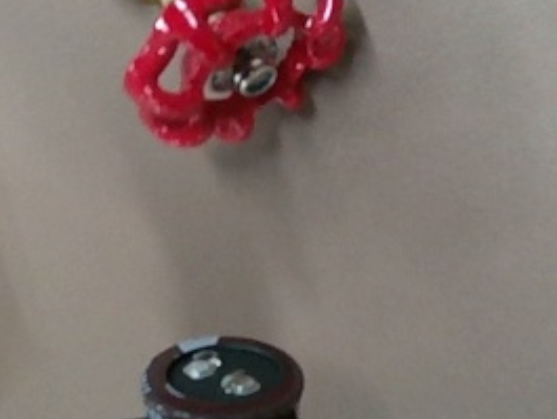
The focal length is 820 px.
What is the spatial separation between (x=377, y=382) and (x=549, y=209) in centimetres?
6.1

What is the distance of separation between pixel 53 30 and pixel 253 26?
0.086 metres

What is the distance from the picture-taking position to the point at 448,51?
0.184 m

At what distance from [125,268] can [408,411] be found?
8.5 centimetres

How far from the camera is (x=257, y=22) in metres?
0.156

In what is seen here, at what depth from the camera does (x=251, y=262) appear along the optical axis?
212mm

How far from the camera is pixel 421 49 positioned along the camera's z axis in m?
0.186

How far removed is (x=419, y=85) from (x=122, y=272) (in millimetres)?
97

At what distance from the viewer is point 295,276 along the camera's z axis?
209 mm

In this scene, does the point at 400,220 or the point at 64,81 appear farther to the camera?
the point at 64,81

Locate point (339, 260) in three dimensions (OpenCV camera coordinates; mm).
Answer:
(15, 13, 204)

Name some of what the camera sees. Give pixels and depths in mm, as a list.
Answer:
- red handwheel [228,55]: 156 mm

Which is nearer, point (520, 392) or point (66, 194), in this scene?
point (520, 392)

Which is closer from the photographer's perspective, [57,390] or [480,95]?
[480,95]

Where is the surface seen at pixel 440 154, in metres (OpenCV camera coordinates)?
(0.038, -0.013, 0.190)

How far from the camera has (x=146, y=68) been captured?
160 millimetres

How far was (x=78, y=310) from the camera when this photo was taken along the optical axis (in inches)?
9.25

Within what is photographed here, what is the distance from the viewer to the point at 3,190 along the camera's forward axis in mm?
236
